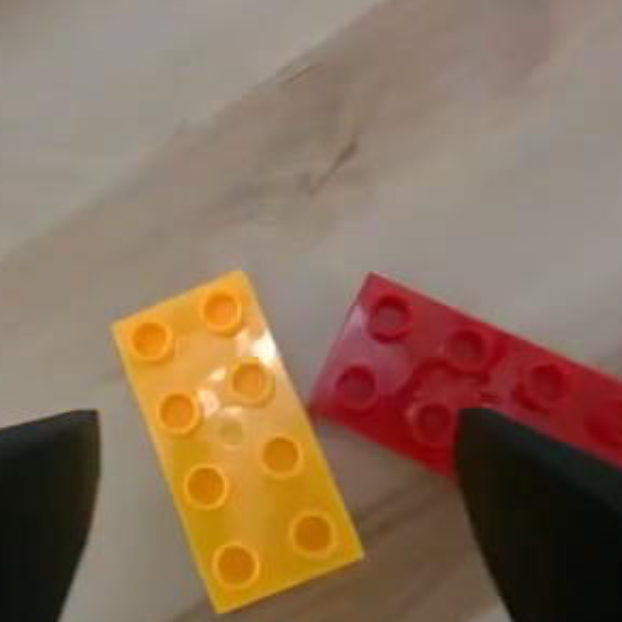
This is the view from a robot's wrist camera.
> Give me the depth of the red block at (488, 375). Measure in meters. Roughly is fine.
0.14 meters
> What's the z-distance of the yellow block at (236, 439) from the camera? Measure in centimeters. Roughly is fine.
14 centimeters
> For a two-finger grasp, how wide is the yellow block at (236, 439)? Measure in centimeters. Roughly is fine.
3 centimeters
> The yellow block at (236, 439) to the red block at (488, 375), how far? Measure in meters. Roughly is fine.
0.05 meters
